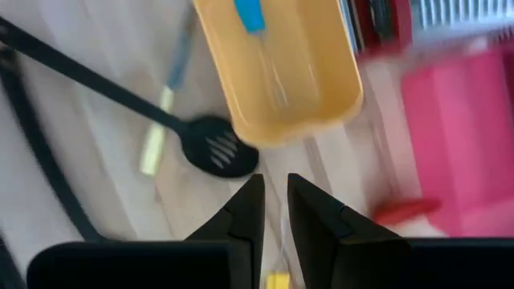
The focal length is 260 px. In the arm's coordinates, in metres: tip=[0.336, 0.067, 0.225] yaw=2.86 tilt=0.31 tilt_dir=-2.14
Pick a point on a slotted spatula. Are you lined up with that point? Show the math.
Slotted spatula: at (215, 152)
Spot straight below the gripper: (248, 146)
Offset right in the picture: about -0.041 m
Offset up in the picture: about -0.009 m
Picture right, in the arm's axes = (cos(yaw), sin(yaw)) = (cos(2.86), sin(2.86)) = (-0.961, 0.278)
Picture up, in the arm's axes = (-sin(yaw), cos(yaw)) = (-0.278, -0.961)
Move = offset right * picture right + offset up * picture up = -0.041 * (-0.961, 0.278) + (-0.009) * (-0.278, -0.961) = (0.042, -0.003) m
New position = tip + move = (0.336, 0.067) + (0.042, -0.003) = (0.378, 0.064) m
Length of the move = sqrt(0.042^2 + (-0.003)^2) = 0.042 m
Lined up (within 0.02 m)? 0.042 >= 0.02, so no
